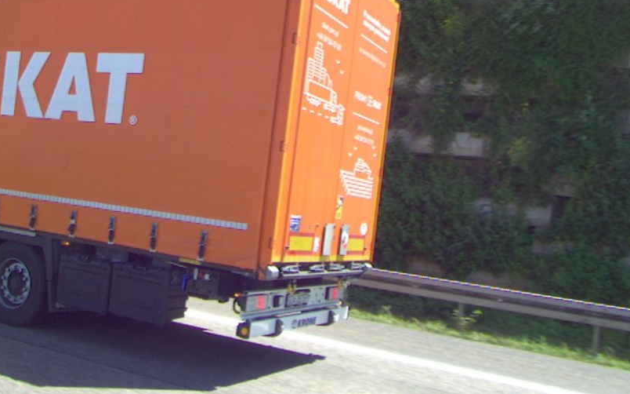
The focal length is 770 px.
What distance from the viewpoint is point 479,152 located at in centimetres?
1631

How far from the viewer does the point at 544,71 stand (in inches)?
623

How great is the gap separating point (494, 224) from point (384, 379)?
8.04m

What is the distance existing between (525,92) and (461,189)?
2256 millimetres

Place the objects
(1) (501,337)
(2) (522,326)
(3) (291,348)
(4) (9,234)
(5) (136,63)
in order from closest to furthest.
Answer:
(5) (136,63)
(4) (9,234)
(3) (291,348)
(1) (501,337)
(2) (522,326)

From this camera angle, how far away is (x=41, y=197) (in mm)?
7639

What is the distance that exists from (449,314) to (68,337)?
8421mm

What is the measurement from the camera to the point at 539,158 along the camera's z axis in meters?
15.6

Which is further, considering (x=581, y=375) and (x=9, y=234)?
(x=581, y=375)

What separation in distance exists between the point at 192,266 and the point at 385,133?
222 centimetres

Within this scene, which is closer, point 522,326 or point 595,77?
point 522,326

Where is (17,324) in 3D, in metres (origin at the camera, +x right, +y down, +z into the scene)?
(-3.23, 1.33, 8.03)

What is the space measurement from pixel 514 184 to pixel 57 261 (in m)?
10.3

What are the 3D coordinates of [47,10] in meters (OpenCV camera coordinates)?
(-2.78, -1.86, 7.77)

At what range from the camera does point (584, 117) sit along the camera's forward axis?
14.9 meters

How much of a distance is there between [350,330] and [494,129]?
33.0 ft

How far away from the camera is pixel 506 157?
16.0m

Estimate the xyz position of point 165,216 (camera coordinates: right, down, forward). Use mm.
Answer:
(-1380, 171, 6985)

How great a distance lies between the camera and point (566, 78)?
614 inches

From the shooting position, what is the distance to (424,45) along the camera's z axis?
23.6 feet

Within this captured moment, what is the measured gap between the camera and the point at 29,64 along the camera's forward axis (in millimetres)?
7855

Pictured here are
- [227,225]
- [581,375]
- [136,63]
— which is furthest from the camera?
[581,375]

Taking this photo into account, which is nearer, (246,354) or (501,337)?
(246,354)
